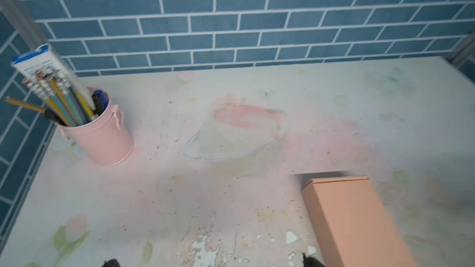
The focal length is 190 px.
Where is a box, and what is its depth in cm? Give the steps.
Location: (367, 254)
Edge pixels: (323, 256), (391, 218)
Size in the image = √((391 - 323)² + (256 - 218)²) = 78 px
Physical size ≈ 12.1 cm
Depth = focal length · physical size / size in the image = 190 · 12.1 / 78 = 29.5 cm
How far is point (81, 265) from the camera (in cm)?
30.2
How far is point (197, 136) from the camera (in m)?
0.431
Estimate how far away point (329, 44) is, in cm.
55.7
